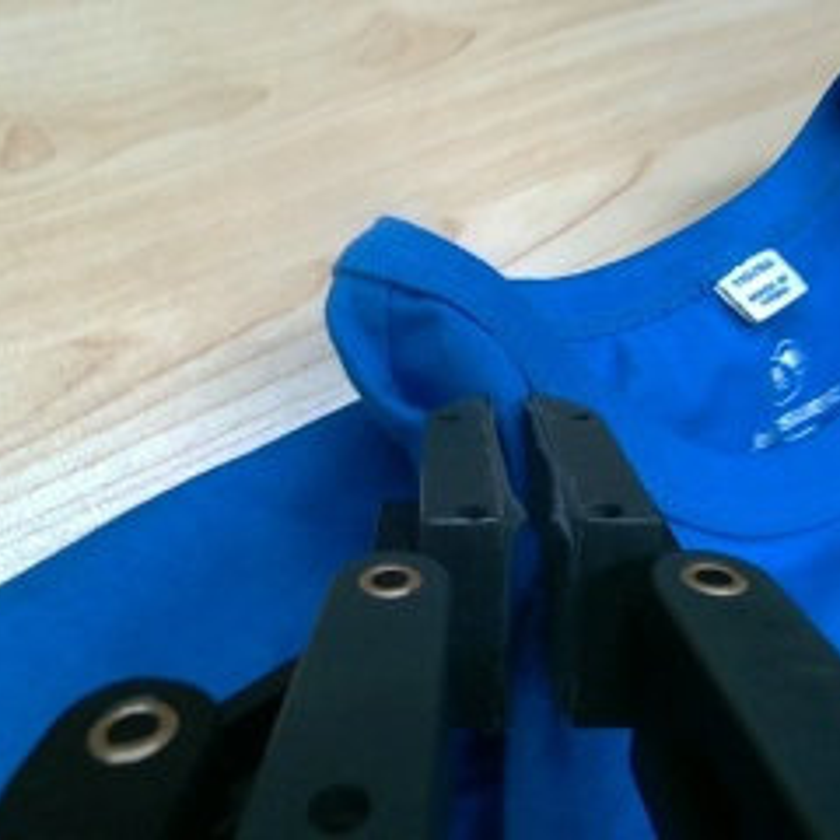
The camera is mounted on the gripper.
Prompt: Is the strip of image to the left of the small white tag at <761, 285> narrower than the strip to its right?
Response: no

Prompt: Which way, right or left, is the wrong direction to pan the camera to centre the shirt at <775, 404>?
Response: left

